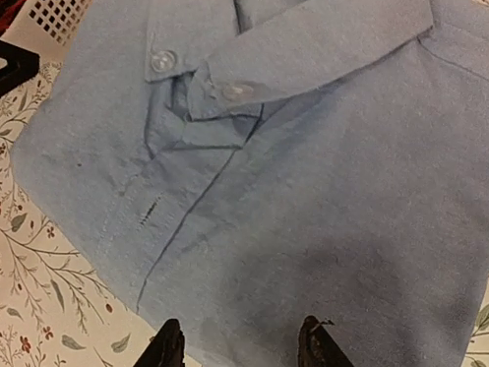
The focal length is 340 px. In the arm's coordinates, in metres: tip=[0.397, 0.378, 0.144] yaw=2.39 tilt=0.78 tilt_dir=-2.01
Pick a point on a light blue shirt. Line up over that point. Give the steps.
Light blue shirt: at (264, 154)
Spot straight below the gripper: (296, 289)
Offset right in the picture ≈ 0.004 m
Offset up in the picture ≈ 0.064 m
Picture right, in the arm's axes = (cos(yaw), sin(yaw)) = (cos(2.39), sin(2.39)) = (-0.731, 0.683)
Picture up, in the arm's axes = (-sin(yaw), cos(yaw)) = (-0.683, -0.731)
Move = offset right × picture right + offset up × picture up = 0.004 × (-0.731, 0.683) + 0.064 × (-0.683, -0.731) = (-0.047, -0.044) m
New position = tip + move = (0.397, 0.378) + (-0.047, -0.044) = (0.350, 0.334) m
Distance to move = √((-0.047)² + (-0.044)²) = 0.064 m
Lined up before moving (within 0.02 m)? 0.064 ≥ 0.02, so no
